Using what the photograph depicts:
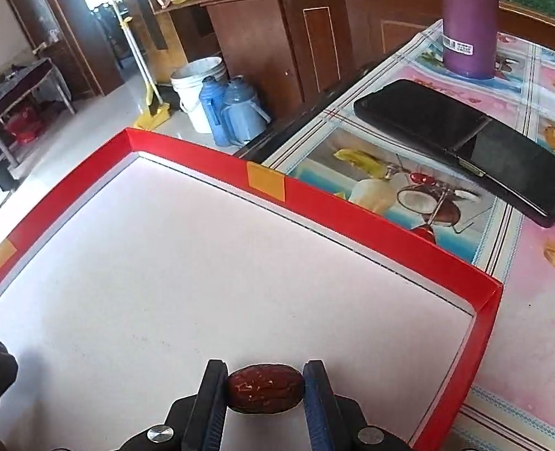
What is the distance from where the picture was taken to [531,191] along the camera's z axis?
6.77 inches

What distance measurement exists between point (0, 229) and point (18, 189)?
47.2cm

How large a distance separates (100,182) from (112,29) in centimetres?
392.2

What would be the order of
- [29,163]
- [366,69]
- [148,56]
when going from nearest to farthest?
1. [366,69]
2. [148,56]
3. [29,163]

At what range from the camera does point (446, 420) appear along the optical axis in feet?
0.286

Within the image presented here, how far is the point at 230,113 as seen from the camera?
1487 mm

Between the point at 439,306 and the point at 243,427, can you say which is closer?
the point at 243,427

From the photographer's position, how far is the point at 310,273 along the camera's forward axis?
6.30 inches

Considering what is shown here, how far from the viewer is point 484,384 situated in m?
0.116

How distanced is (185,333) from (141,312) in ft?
0.093

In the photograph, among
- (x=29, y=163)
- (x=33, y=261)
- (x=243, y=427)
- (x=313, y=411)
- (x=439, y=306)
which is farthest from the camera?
(x=29, y=163)

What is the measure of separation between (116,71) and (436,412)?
3.878 m

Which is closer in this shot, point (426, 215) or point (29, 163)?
point (426, 215)

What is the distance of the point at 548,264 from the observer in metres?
0.146

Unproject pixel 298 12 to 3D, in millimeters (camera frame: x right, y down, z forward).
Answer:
(88, -839, 1147)

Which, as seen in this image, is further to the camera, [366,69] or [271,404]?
[366,69]

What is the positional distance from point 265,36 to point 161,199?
1326 mm

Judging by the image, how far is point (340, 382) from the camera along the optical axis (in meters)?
0.124

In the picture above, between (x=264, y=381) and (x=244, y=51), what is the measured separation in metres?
1.577

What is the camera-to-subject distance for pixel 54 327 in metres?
0.159

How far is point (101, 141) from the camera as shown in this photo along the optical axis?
2240 millimetres

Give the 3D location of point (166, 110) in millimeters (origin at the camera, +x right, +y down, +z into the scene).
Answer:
(-715, -788, 2108)

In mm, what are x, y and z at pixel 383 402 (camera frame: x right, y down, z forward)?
(42, 67, 115)
